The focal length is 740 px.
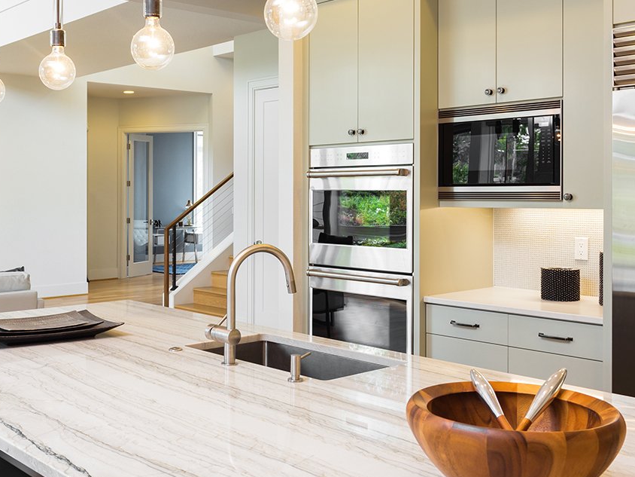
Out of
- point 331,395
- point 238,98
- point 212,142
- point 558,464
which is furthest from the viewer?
point 212,142

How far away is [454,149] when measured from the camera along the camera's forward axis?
3.92 metres

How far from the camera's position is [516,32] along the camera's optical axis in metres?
3.63

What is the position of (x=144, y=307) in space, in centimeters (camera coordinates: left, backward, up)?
(76, -319, -30)

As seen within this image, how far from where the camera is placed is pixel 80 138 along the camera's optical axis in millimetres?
9493

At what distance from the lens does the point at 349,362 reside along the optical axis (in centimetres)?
230

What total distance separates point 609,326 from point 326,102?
1.90 metres

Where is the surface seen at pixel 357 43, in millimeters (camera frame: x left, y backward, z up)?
(-216, -4064, 1069)

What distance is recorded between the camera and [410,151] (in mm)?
3870

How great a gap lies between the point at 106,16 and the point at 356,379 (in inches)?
184

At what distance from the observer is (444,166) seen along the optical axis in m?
3.95

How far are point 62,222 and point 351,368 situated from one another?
7868 mm

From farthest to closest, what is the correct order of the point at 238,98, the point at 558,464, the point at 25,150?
1. the point at 25,150
2. the point at 238,98
3. the point at 558,464

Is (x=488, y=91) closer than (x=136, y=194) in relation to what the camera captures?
Yes

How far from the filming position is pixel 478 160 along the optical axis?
384cm

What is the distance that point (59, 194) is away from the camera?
9288 mm

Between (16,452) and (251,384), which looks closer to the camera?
(16,452)

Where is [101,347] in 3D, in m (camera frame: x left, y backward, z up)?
(0.69, -2.31, -0.35)

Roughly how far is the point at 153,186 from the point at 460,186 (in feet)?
28.8

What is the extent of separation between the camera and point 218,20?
19.7 ft

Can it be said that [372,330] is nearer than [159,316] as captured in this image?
No

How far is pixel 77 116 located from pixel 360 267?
6.54 metres

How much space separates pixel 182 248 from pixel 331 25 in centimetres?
853
